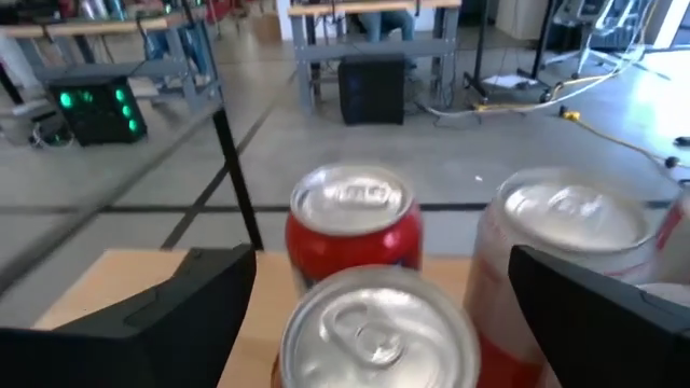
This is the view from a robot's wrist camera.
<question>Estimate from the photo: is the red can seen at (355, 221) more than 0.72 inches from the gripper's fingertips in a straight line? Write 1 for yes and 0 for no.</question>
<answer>1</answer>
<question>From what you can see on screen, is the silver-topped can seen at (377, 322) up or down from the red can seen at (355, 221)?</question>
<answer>down</answer>
